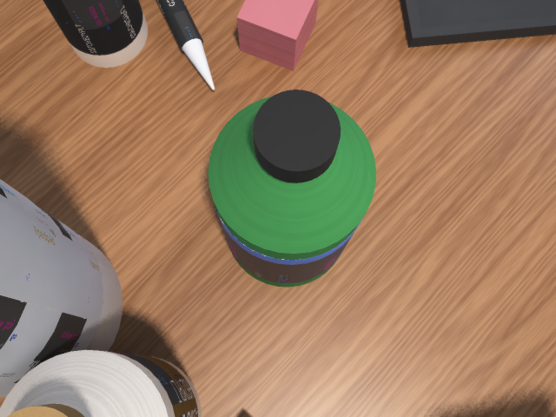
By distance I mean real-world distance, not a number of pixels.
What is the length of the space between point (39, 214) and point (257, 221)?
8.6cm

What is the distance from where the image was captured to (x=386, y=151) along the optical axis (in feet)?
1.159

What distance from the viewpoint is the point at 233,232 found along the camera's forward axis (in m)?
0.244

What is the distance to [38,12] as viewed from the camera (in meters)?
0.375

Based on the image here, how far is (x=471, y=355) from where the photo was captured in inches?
12.72

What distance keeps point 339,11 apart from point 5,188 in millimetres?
247

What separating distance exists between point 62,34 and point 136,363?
235mm

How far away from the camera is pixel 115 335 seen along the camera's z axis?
32.2 centimetres

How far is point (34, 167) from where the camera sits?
0.348 m

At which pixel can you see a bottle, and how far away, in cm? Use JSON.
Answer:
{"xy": [290, 186], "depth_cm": 21.6}

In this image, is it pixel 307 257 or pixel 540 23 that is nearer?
pixel 307 257

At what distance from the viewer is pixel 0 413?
0.214 meters

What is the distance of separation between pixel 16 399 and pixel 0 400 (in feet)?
0.408

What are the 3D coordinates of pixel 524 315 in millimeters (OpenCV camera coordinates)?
(136, 59, 329)

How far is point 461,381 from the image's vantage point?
1.048 ft

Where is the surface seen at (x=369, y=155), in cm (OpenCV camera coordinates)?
(3.8, -2.2, 24.3)

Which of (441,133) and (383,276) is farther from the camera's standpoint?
(441,133)

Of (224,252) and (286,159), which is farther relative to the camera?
(224,252)
